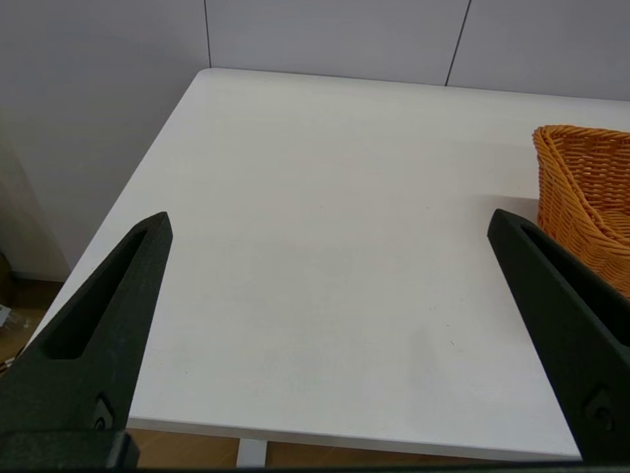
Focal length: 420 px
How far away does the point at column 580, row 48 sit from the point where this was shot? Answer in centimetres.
Estimated at 67.1 cm.
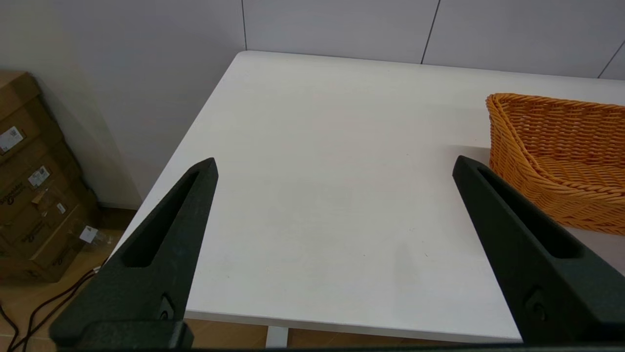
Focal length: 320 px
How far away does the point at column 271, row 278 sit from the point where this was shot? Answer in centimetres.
Estimated at 30.5 cm.
